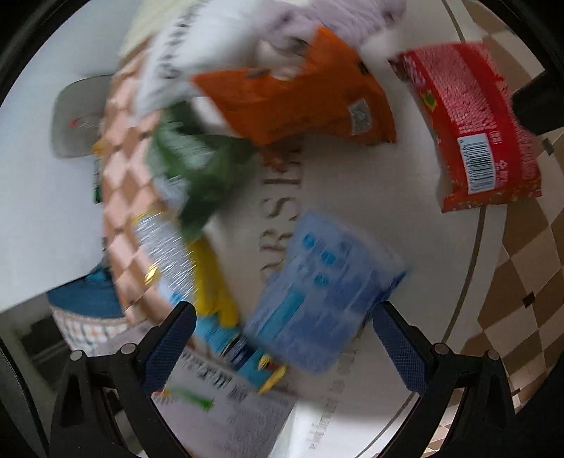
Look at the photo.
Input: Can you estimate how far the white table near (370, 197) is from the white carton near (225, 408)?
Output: approximately 28.4 cm
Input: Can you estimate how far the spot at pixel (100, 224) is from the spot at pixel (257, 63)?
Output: approximately 118.6 cm
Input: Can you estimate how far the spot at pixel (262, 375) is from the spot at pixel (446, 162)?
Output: approximately 27.9 cm
